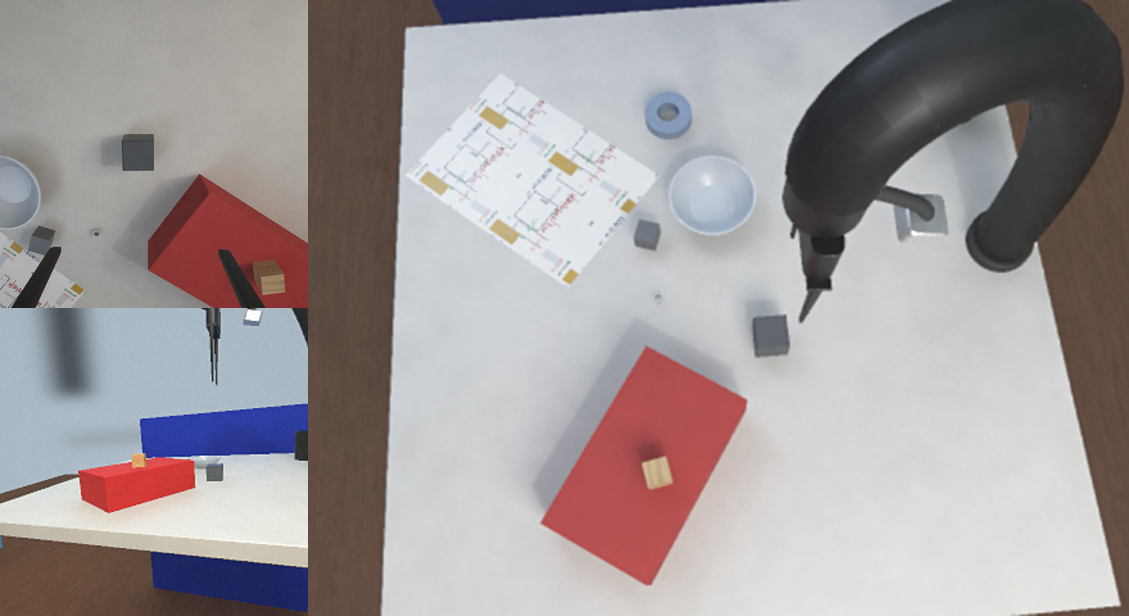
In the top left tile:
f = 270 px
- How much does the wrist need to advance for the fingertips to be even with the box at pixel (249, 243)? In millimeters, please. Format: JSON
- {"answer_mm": 189}
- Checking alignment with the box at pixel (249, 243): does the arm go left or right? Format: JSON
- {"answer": "right"}
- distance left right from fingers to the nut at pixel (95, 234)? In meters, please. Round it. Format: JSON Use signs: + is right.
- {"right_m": -0.07}
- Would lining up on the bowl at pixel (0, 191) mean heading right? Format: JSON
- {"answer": false}
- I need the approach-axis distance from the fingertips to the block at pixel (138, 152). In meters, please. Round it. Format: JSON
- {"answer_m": 0.22}
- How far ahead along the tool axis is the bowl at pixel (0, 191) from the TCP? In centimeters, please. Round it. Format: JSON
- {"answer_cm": 27}
